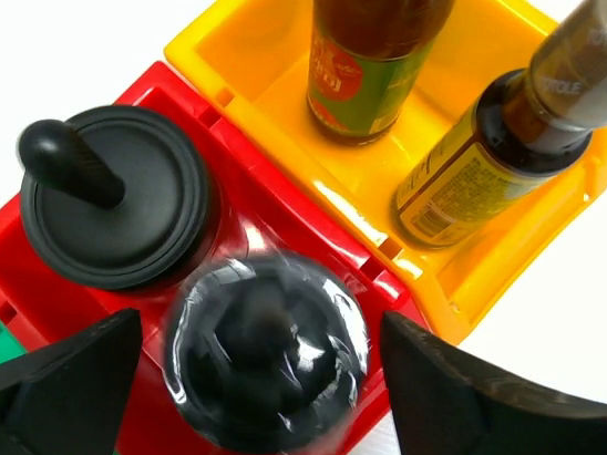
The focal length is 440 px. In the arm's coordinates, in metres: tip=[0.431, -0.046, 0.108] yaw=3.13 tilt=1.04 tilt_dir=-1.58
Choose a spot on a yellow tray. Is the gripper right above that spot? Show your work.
Yellow tray: at (250, 57)
Spot straight below the gripper: (258, 318)
Gap right in the image ≈ -0.007 m
Gap up in the image ≈ 0.130 m
Image right, in the arm's axes = (cos(yaw), sin(yaw)) = (cos(3.13), sin(3.13)) = (-1.000, 0.012)
Image up, in the arm's axes = (-sin(yaw), cos(yaw)) = (-0.012, -1.000)
Move = gap right × image right + gap up × image up = -0.007 × (-1.000, 0.012) + 0.130 × (-0.012, -1.000) = (0.005, -0.130) m
Goal = tip + move = (0.431, -0.046) + (0.005, -0.130) = (0.436, -0.176) m
Length of the move = √(0.005² + (-0.130)²) = 0.130 m
Lined up (within 0.02 m)? 0.130 ≥ 0.02, so no
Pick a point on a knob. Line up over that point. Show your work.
Knob: at (111, 194)
Spot straight below the gripper: (258, 318)
Gap right in the image ≈ -0.041 m
Gap up in the image ≈ 0.034 m
Image right, in the arm's axes = (cos(yaw), sin(yaw)) = (cos(3.13), sin(3.13)) = (-1.000, 0.012)
Image up, in the arm's axes = (-sin(yaw), cos(yaw)) = (-0.012, -1.000)
Move = gap right × image right + gap up × image up = -0.041 × (-1.000, 0.012) + 0.034 × (-0.012, -1.000) = (0.041, -0.034) m
Goal = tip + move = (0.431, -0.046) + (0.041, -0.034) = (0.472, -0.080) m
Length of the move = √(0.041² + (-0.034)²) = 0.053 m
Already lined up (within 0.02 m)? 0.053 ≥ 0.02, so no
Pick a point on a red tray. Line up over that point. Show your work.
Red tray: at (299, 227)
Spot straight below the gripper: (258, 318)
Gap right in the image ≈ 0.016 m
Gap up in the image ≈ 0.036 m
Image right, in the arm's axes = (cos(yaw), sin(yaw)) = (cos(3.13), sin(3.13)) = (-1.000, 0.012)
Image up, in the arm's axes = (-sin(yaw), cos(yaw)) = (-0.012, -1.000)
Move = gap right × image right + gap up × image up = 0.016 × (-1.000, 0.012) + 0.036 × (-0.012, -1.000) = (-0.016, -0.036) m
Goal = tip + move = (0.431, -0.046) + (-0.016, -0.036) = (0.415, -0.082) m
Length of the move = √((-0.016)² + (-0.036)²) = 0.039 m
Already lined up (within 0.02 m)? 0.039 ≥ 0.02, so no
